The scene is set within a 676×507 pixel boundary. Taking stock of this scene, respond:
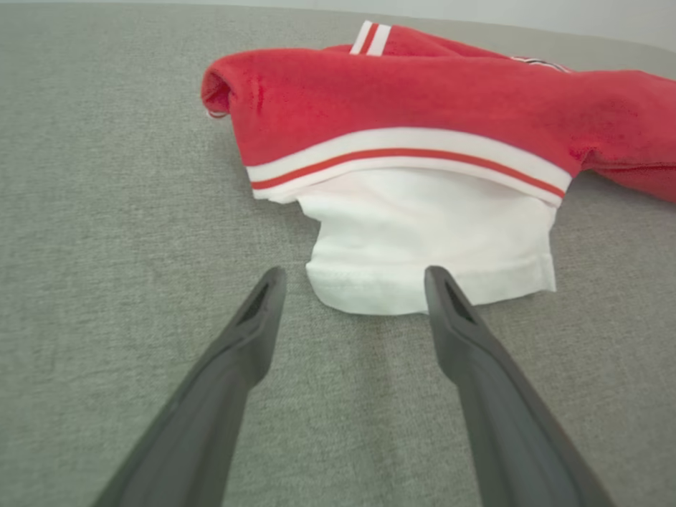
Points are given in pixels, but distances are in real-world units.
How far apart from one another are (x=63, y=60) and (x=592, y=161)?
312 millimetres

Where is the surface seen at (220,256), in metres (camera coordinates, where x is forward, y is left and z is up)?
(0.150, 0.050, -0.001)

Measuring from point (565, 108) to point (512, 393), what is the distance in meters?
0.148

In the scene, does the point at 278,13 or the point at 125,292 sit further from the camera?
the point at 278,13

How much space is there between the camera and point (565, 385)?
14.8 cm

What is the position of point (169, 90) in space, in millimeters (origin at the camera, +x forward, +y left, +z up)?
(203, 99, 95)

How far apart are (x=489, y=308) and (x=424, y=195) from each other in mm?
59

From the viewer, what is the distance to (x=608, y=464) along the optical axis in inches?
5.33

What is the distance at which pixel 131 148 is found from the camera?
17.4 centimetres

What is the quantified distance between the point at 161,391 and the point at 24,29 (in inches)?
11.00

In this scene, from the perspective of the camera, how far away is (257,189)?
146 millimetres

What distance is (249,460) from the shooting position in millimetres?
118

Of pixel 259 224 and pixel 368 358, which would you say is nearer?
pixel 368 358

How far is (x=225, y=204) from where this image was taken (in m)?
0.164

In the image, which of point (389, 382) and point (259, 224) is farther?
point (259, 224)

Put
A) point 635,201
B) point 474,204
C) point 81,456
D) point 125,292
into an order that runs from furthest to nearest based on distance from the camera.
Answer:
point 635,201 → point 474,204 → point 125,292 → point 81,456

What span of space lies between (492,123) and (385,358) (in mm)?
112

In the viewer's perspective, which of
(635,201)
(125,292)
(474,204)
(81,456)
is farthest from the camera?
(635,201)

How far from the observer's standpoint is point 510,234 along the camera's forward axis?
0.155 m

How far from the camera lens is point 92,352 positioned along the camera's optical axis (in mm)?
126

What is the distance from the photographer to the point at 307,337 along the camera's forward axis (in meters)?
0.140

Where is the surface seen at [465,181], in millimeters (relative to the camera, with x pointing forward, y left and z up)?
(159, -58, 33)

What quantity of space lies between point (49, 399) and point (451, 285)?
0.445ft
